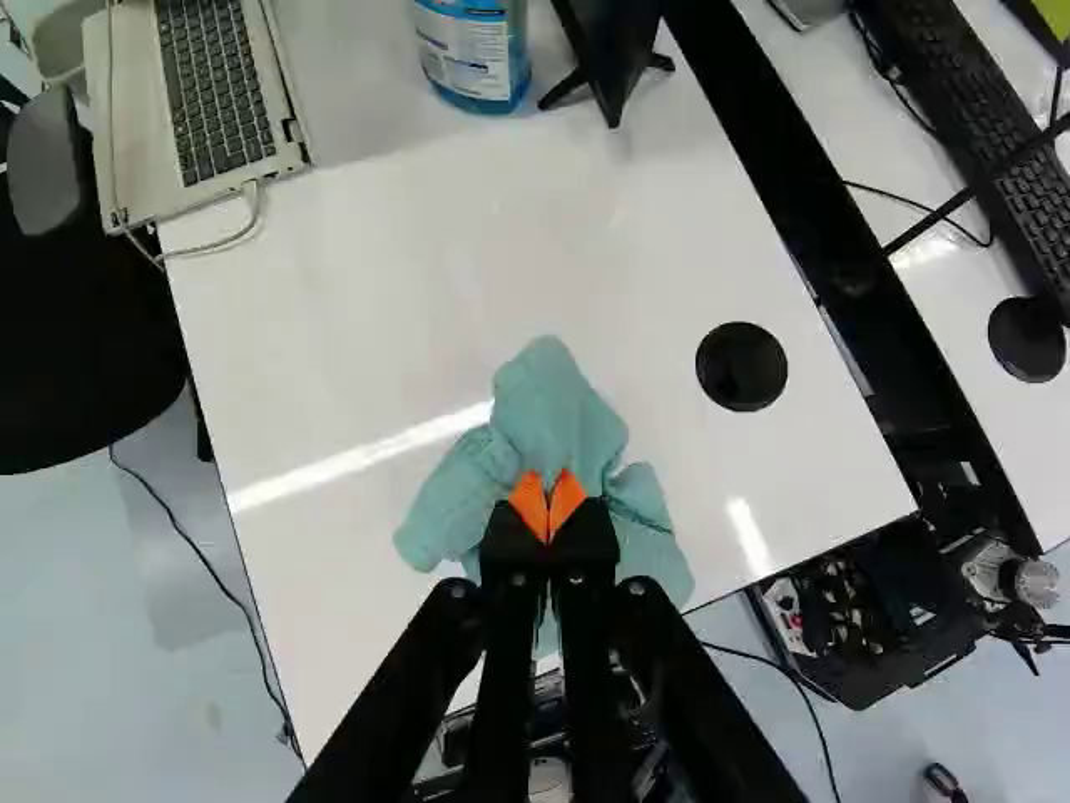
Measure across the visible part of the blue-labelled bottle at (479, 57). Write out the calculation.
Physical span ≈ 10.6 cm
Edge pixels: (420, 57), (527, 57)
Span in pixels = 527 - 420 = 107 px
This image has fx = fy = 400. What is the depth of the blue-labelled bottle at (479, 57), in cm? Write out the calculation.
Depth = focal length * physical span / span in pixels = 400 * 10.6 / 107 = 39.6 cm
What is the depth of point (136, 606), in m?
1.09
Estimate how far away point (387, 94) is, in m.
0.43
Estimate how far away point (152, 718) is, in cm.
104.7
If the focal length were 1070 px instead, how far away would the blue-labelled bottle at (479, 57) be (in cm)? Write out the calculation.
Depth = focal length * physical span / span in pixels = 1070 * 10.6 / 107 = 106.0 cm
